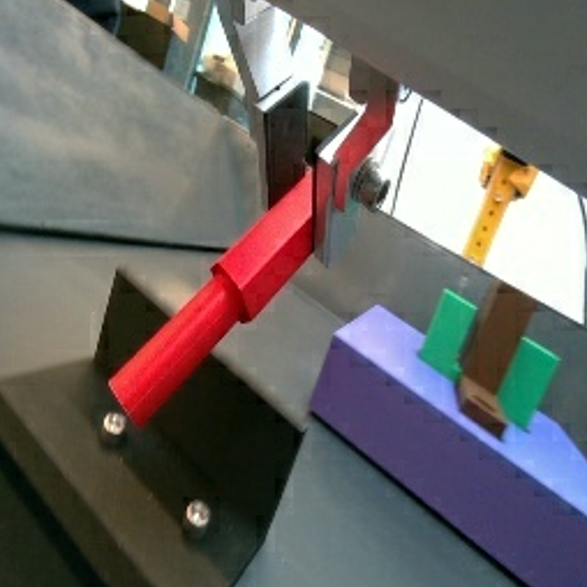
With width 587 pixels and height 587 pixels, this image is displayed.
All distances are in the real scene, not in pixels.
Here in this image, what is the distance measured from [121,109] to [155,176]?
6.8 cm

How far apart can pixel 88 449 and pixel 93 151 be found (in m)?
0.29

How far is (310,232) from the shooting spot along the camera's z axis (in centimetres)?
14.1

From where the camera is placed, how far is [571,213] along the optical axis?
1.08 metres

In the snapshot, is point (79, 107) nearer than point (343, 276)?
Yes

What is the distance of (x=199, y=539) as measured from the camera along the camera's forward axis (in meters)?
0.14

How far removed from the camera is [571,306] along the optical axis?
1.03 metres

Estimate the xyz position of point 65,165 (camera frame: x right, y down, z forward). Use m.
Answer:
(-0.214, -0.091, 0.332)

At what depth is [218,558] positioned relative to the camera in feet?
0.46

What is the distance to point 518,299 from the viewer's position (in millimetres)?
303

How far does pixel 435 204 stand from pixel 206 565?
137.7 cm

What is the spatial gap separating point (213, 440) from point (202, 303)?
0.218ft

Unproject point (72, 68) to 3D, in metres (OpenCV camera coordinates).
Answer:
(-0.231, -0.177, 0.369)

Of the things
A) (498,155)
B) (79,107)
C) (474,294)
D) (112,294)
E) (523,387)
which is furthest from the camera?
(498,155)

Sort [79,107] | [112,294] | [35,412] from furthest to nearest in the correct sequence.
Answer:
[79,107]
[112,294]
[35,412]

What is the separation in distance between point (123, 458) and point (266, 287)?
0.09 metres

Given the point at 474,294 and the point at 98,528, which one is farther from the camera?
the point at 474,294

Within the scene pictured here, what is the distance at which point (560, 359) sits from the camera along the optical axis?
476 millimetres

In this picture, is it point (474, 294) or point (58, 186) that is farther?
point (474, 294)

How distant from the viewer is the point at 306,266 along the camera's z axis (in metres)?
0.60

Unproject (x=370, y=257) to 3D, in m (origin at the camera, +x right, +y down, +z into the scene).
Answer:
(0.121, -0.042, 0.567)

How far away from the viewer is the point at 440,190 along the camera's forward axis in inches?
52.71

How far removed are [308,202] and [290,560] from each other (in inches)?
4.79
